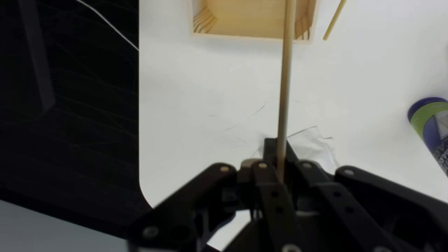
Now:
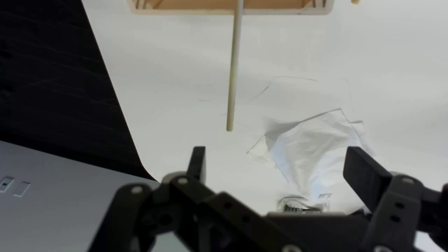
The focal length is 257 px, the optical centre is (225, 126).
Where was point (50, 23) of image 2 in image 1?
[50, 68]
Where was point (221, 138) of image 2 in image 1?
[220, 153]
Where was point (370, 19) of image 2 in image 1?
[334, 59]
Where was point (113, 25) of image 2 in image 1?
[158, 51]
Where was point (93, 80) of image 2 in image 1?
[79, 124]
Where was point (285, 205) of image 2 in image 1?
hidden
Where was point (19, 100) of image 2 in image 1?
out of view
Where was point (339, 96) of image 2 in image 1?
[315, 115]
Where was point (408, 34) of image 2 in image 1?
[357, 70]
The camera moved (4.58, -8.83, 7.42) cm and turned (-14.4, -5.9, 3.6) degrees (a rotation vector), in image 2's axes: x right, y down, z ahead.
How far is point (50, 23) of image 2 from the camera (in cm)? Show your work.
Same point in image 1: (50, 68)
Lens distortion: small
Without the rotation = (50, 68) rotated by (14.4, 5.9, -3.6) degrees = (68, 12)
Parallax in x = 68 - 50 = 18 px
Pixels from centre = 68 - 225 = -157 px
Depth = (focal length * move right - pixels from centre * move ahead) / parallax = (257 * 4.58 - (-157) * 7.42) / 18 = (1177.06 - (-1164.94)) / 18 = 2342 / 18 = 130.1 cm
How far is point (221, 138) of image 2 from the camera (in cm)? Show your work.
Same point in image 1: (220, 153)
Lens distortion: small
Without the rotation = (220, 153) rotated by (14.4, 5.9, -3.6) degrees = (246, 87)
Parallax in y = 87 - 138 = -51 px
Pixels from centre = 87 - 126 = -39 px
Depth = (focal length * move down - pixels from centre * move ahead) / parallax = (257 * (-8.83) - (-39) * 7.42) / (-51) = (-2269.31 - (-289.38)) / (-51) = -1979.93 / (-51) = 38.8 cm
